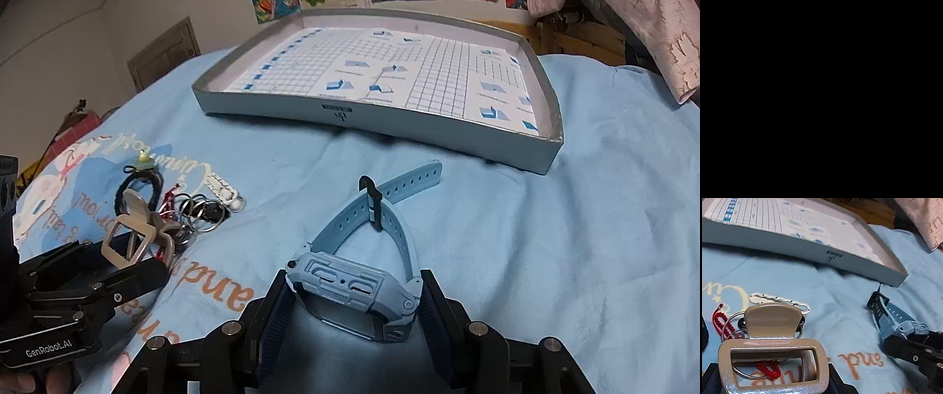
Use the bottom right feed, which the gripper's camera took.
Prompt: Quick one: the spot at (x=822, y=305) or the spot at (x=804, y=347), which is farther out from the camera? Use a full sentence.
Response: Of the spot at (x=804, y=347) and the spot at (x=822, y=305), the one sitting further away is the spot at (x=822, y=305).

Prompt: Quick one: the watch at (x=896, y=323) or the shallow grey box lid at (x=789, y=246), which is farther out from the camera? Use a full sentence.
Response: Of the shallow grey box lid at (x=789, y=246) and the watch at (x=896, y=323), the one sitting further away is the shallow grey box lid.

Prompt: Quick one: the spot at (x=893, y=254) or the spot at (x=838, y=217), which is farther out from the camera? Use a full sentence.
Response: Of the spot at (x=838, y=217) and the spot at (x=893, y=254), the one sitting further away is the spot at (x=838, y=217).

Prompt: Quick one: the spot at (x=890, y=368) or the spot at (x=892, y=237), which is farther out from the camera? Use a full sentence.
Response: Of the spot at (x=892, y=237) and the spot at (x=890, y=368), the one sitting further away is the spot at (x=892, y=237).

